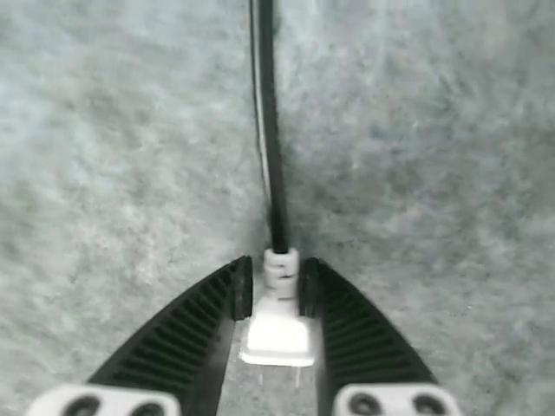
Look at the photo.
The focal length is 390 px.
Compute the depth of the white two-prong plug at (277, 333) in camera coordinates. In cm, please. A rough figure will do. About 12 cm.
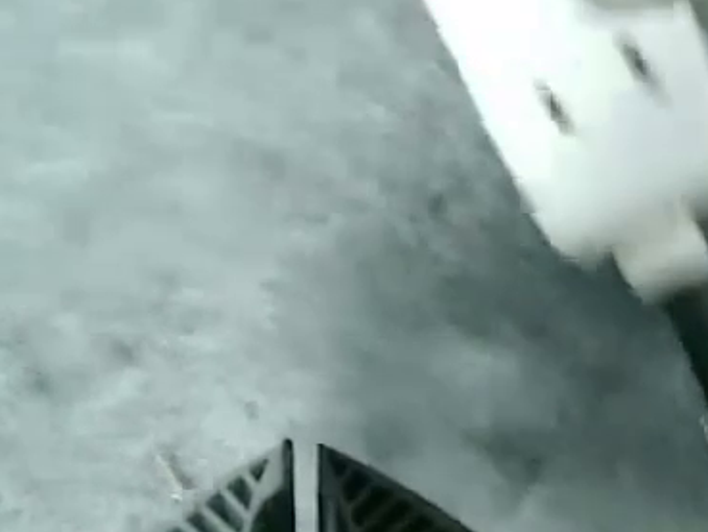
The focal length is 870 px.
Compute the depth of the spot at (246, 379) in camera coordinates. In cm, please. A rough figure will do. About 13 cm.
